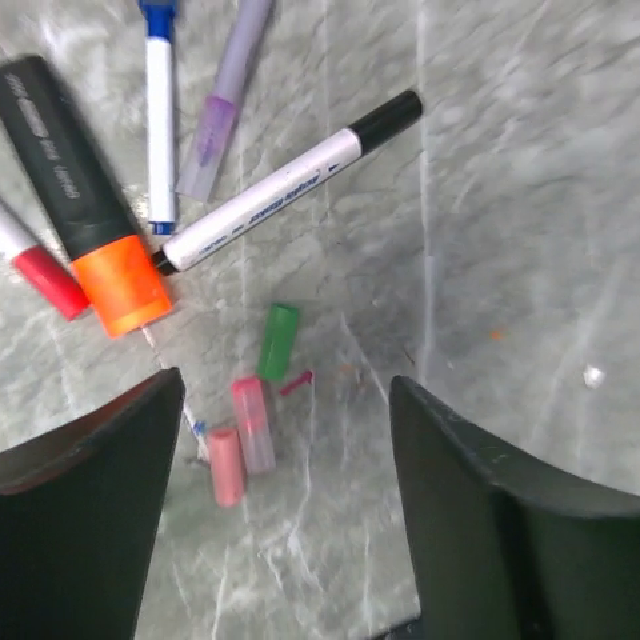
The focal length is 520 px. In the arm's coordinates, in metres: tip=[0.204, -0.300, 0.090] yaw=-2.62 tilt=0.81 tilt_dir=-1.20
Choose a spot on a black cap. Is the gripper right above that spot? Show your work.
Black cap: at (402, 112)
Spot straight below the gripper: (267, 354)
Error right in the picture ≈ 0.052 m
Error up in the picture ≈ 0.097 m
Picture right, in the arm's axes = (cos(yaw), sin(yaw)) = (cos(-2.62), sin(-2.62)) = (-0.867, -0.498)
Picture up, in the arm's axes = (-sin(yaw), cos(yaw)) = (0.498, -0.867)
Move = error right * picture right + error up * picture up = 0.052 * (-0.867, -0.498) + 0.097 * (0.498, -0.867) = (0.003, -0.110) m
New position = tip + move = (0.204, -0.300) + (0.003, -0.110) = (0.207, -0.410) m
Distance to move = sqrt(0.003^2 + (-0.110)^2) = 0.110 m
Lined up (within 0.02 m)? 0.110 >= 0.02, so no
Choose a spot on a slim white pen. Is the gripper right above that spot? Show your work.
Slim white pen: at (206, 236)
Spot straight below the gripper: (267, 354)
Error right in the picture ≈ -0.024 m
Error up in the picture ≈ 0.046 m
Picture right, in the arm's axes = (cos(yaw), sin(yaw)) = (cos(-2.62), sin(-2.62)) = (-0.867, -0.498)
Picture up, in the arm's axes = (-sin(yaw), cos(yaw)) = (0.498, -0.867)
Move = error right * picture right + error up * picture up = -0.024 * (-0.867, -0.498) + 0.046 * (0.498, -0.867) = (0.044, -0.028) m
New position = tip + move = (0.204, -0.300) + (0.044, -0.028) = (0.248, -0.328) m
Distance to move = sqrt(0.044^2 + (-0.028)^2) = 0.052 m
Lined up (within 0.02 m)? 0.052 >= 0.02, so no
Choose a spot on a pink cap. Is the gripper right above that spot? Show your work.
Pink cap: at (223, 440)
Spot straight below the gripper: (267, 354)
Error right in the picture ≈ -0.017 m
Error up in the picture ≈ -0.036 m
Picture right, in the arm's axes = (cos(yaw), sin(yaw)) = (cos(-2.62), sin(-2.62)) = (-0.867, -0.498)
Picture up, in the arm's axes = (-sin(yaw), cos(yaw)) = (0.498, -0.867)
Move = error right * picture right + error up * picture up = -0.017 * (-0.867, -0.498) + (-0.036) * (0.498, -0.867) = (-0.003, 0.040) m
New position = tip + move = (0.204, -0.300) + (-0.003, 0.040) = (0.201, -0.260) m
Distance to move = sqrt((-0.003)^2 + 0.040^2) = 0.040 m
Lined up (within 0.02 m)? 0.040 >= 0.02, so no
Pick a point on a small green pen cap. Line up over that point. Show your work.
Small green pen cap: at (283, 320)
Spot straight below the gripper: (267, 354)
Error right in the picture ≈ 0.007 m
Error up in the picture ≈ 0.014 m
Picture right, in the arm's axes = (cos(yaw), sin(yaw)) = (cos(-2.62), sin(-2.62)) = (-0.867, -0.498)
Picture up, in the arm's axes = (-sin(yaw), cos(yaw)) = (0.498, -0.867)
Move = error right * picture right + error up * picture up = 0.007 * (-0.867, -0.498) + 0.014 * (0.498, -0.867) = (0.001, -0.016) m
New position = tip + move = (0.204, -0.300) + (0.001, -0.016) = (0.205, -0.316) m
Distance to move = sqrt(0.001^2 + (-0.016)^2) = 0.016 m
Lined up to begin with (within 0.02 m)? 0.016 < 0.02, so yes
